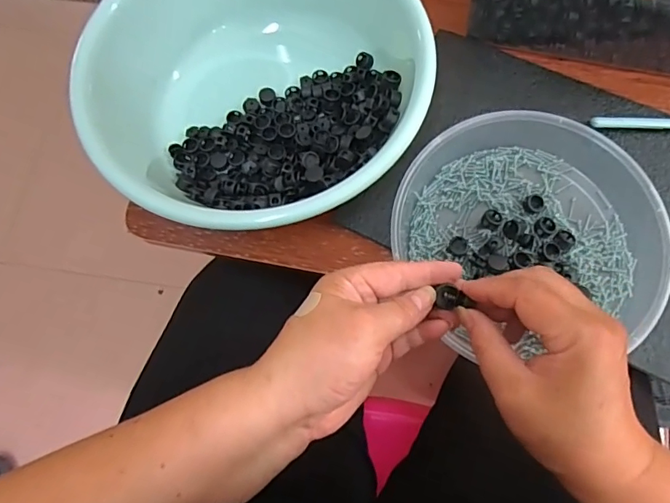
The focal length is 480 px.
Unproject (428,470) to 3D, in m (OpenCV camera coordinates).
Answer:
(0.087, 0.199, 0.447)

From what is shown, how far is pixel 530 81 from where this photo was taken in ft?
1.602

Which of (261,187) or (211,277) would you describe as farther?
(211,277)

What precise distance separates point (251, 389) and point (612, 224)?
35.3cm

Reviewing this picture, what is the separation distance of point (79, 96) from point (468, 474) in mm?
481

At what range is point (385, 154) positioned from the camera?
0.377 metres

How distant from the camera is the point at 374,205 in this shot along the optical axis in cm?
45.1

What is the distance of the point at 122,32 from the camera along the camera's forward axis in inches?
17.71

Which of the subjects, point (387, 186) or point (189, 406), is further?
point (387, 186)

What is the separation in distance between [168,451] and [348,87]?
366 millimetres

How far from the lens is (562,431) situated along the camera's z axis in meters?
0.241

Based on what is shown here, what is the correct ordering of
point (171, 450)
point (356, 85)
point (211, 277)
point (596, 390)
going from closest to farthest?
point (596, 390) → point (171, 450) → point (356, 85) → point (211, 277)

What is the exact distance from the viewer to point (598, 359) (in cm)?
23.1

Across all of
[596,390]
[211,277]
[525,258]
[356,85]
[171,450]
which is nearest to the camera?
[596,390]

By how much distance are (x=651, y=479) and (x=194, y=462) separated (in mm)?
230

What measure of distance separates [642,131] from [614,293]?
18.0 cm

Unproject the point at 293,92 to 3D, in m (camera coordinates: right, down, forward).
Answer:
(-0.044, -0.169, 0.501)

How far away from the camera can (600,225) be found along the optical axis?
421mm

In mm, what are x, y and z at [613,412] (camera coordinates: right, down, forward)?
(139, 80, 233)

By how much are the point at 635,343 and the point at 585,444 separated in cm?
16.5

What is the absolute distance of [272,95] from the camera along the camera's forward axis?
1.648 feet

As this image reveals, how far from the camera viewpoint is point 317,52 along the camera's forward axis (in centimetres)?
49.7
